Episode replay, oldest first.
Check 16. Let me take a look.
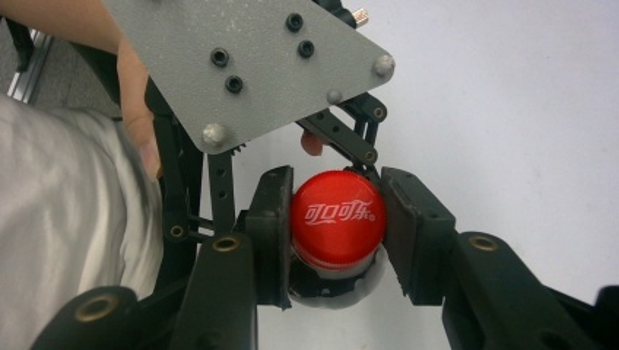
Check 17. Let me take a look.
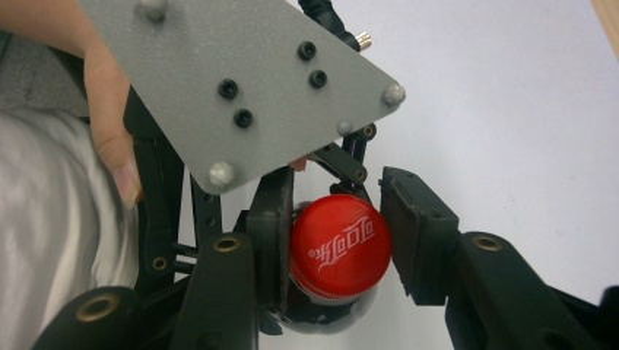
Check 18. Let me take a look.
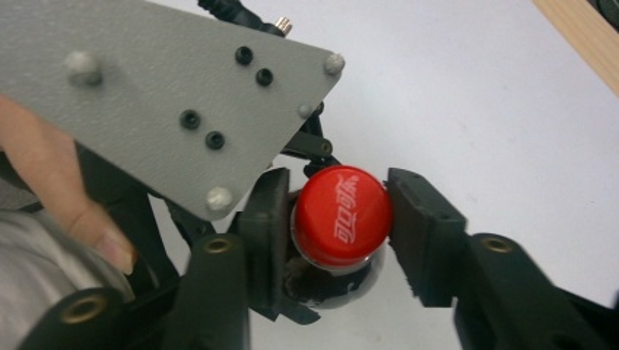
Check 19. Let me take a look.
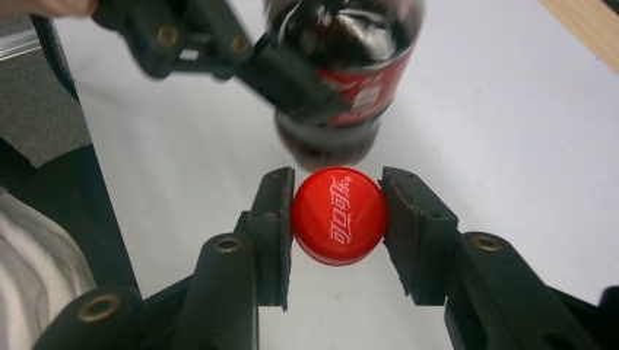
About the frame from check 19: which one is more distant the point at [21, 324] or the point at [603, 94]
point at [603, 94]
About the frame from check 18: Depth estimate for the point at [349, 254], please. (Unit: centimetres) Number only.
8.5
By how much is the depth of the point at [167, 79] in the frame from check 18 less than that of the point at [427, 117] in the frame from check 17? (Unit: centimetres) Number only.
24.2
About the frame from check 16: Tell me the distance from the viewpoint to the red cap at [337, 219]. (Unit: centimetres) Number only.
9.5
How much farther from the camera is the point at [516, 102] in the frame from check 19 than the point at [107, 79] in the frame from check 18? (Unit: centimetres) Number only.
22.3
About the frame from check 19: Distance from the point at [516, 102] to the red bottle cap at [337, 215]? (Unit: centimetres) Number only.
30.0
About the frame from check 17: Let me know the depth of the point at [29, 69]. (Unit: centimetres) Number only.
90.2
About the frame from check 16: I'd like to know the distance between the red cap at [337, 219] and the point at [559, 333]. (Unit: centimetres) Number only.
5.6
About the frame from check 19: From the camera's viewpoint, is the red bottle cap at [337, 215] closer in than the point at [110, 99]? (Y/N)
Y.
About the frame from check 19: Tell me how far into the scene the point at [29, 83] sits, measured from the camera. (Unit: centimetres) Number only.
102.7
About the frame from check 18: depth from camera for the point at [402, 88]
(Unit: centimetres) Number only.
33.6
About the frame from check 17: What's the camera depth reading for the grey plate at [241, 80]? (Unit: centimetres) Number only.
10.0
